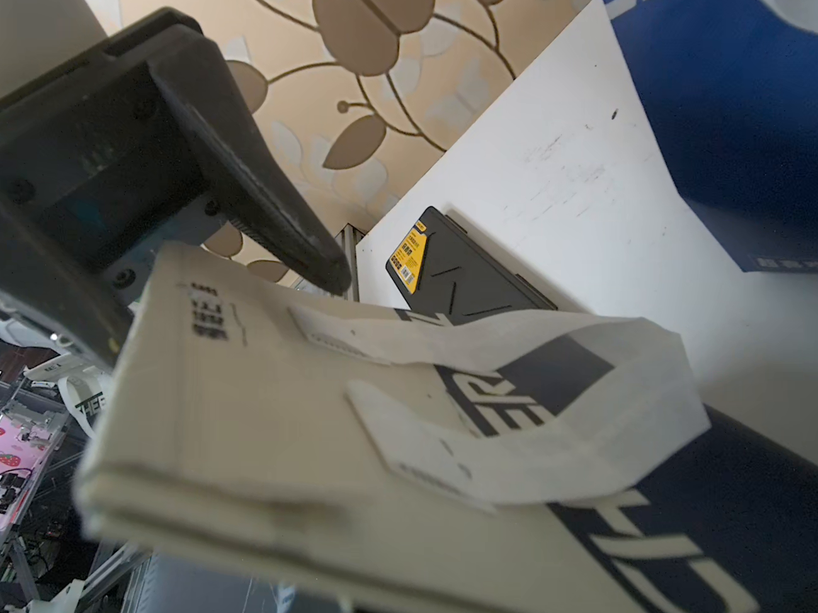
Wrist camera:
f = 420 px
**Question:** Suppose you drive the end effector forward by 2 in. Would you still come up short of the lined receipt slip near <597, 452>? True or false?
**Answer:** false

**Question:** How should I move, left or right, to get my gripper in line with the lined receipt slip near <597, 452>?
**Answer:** Right, as far as I can tell.

